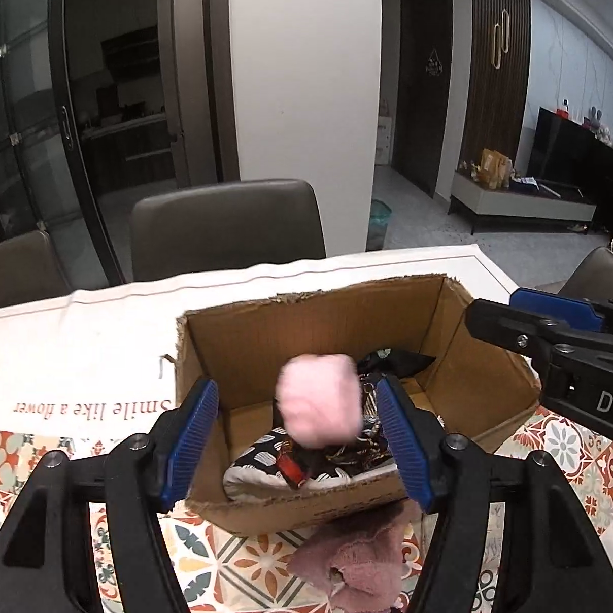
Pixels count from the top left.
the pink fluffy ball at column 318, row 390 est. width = 65 mm
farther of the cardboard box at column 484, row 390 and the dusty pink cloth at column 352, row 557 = the cardboard box
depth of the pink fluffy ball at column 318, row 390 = 231 mm
